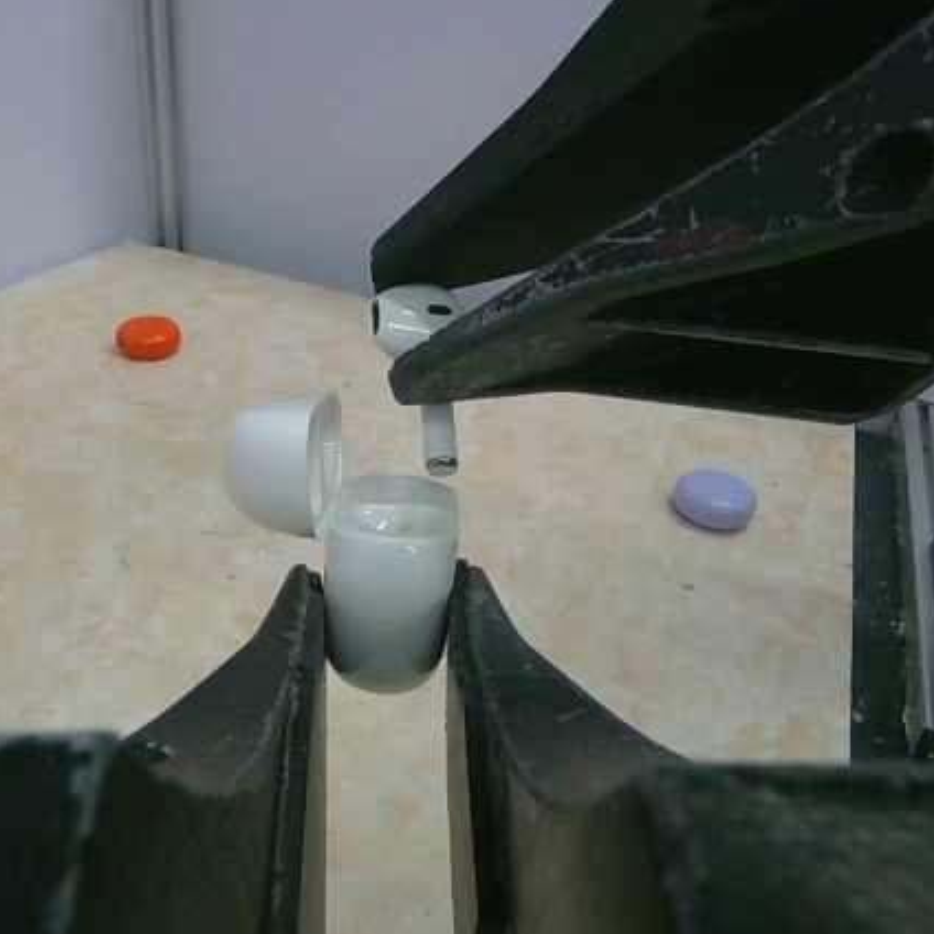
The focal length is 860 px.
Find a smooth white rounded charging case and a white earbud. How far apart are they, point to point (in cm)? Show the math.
Smooth white rounded charging case: at (388, 529), depth ≈ 13.3 cm
White earbud: at (408, 311), depth ≈ 14.1 cm
Gap across the image ≈ 3.5 cm
Depth gap = 14.1 − 13.3 = 0.8 cm
Distance = √(gap across the image² + depth gap²) = √(3.5² + 0.8²) = 3.6 cm
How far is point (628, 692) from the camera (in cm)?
40.5
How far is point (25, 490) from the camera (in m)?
0.505
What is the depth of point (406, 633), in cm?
12.7
